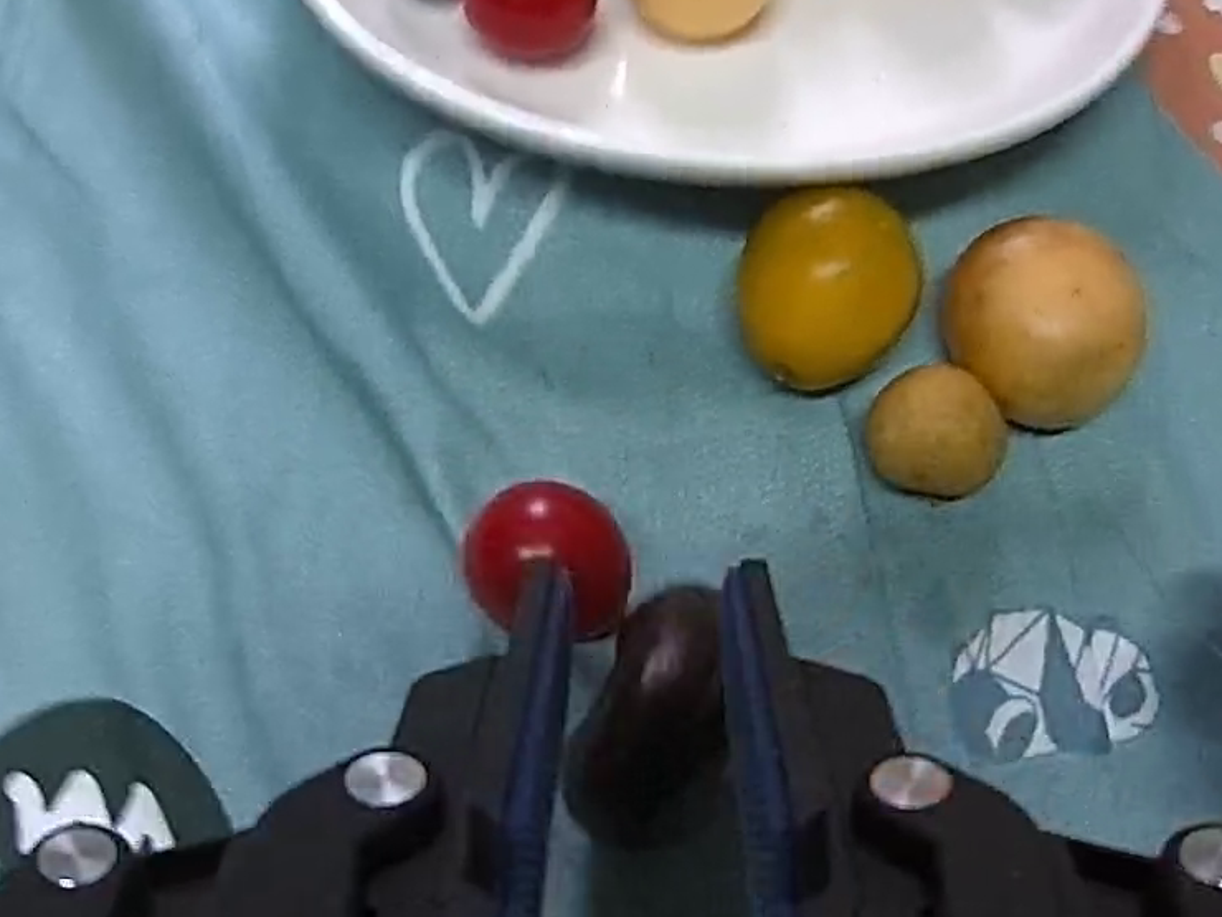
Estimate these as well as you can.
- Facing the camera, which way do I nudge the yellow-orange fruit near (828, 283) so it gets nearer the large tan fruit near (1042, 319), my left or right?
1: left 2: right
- 1
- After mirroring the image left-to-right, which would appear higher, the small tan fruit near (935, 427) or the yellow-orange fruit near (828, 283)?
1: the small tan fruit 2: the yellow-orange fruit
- 2
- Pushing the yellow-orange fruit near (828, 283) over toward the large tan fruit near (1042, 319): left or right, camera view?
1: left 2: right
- 2
